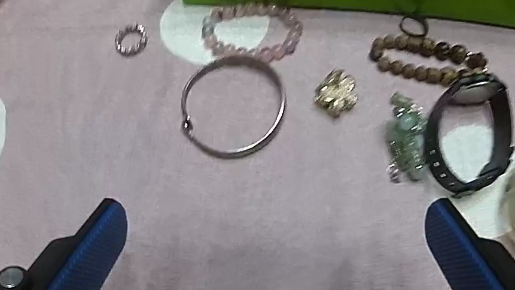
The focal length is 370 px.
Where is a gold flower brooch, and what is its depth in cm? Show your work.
Pixel: (336, 92)
Endpoints: (324, 111), (351, 76)
Span in the image = √((351 - 324)² + (111 - 76)²) = 44 px
Actual span ≈ 2.5 cm
Distance from the camera = focal length · actual span / span in the image = 370 · 2.5 / 44 = 21.0 cm
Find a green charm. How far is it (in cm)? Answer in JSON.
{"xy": [405, 145], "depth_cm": 18.3}
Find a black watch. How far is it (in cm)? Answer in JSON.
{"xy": [471, 136], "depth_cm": 19.9}
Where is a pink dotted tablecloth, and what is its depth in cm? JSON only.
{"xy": [96, 88], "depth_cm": 20.8}
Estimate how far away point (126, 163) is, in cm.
18.5
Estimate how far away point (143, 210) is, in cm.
17.3
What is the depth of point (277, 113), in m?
0.204
